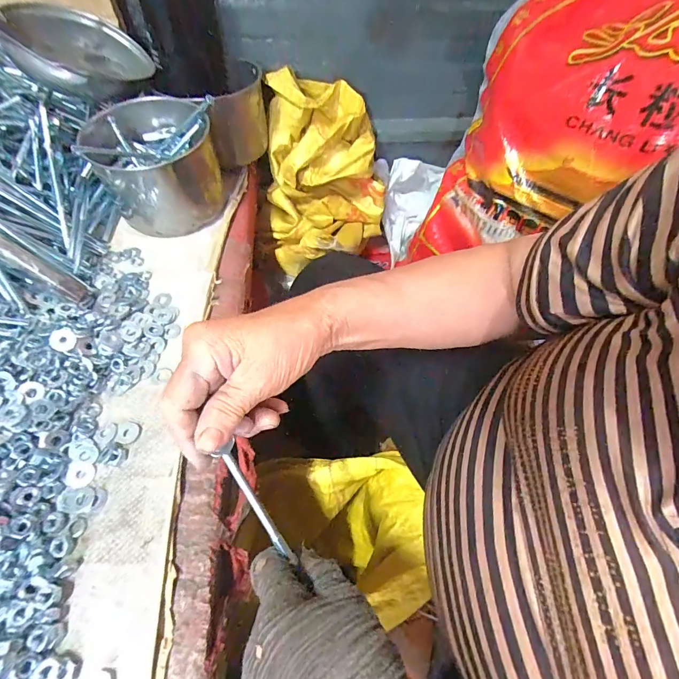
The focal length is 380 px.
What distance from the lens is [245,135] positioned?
498mm

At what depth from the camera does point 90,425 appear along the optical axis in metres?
0.325

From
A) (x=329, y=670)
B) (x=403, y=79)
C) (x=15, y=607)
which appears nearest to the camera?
(x=329, y=670)

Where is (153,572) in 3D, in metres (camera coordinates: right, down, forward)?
(-0.132, 0.165, 0.270)

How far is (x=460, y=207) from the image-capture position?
51.0 centimetres

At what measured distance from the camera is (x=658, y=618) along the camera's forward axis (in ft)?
0.524

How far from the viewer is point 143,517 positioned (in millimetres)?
289

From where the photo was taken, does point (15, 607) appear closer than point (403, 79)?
Yes

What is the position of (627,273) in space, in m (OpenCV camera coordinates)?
(0.163, -0.037, 0.215)

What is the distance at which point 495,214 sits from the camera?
0.457 meters

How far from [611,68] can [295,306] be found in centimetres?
37.5

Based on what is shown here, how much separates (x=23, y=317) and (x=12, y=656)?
0.256 meters

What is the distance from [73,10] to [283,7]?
9.31 inches

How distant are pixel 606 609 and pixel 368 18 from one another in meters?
0.640

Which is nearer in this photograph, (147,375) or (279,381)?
(279,381)

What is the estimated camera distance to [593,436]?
0.643ft

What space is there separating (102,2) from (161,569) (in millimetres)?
575

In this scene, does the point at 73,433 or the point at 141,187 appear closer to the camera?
the point at 73,433

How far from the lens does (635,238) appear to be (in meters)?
0.211

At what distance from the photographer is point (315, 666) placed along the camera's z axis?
204mm

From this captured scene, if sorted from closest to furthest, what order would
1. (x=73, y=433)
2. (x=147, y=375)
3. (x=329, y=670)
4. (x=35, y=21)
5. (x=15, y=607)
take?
(x=329, y=670) < (x=15, y=607) < (x=73, y=433) < (x=147, y=375) < (x=35, y=21)

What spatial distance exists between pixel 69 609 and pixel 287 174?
0.527m

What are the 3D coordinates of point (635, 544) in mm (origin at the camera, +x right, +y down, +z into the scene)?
(133, 92, 171)
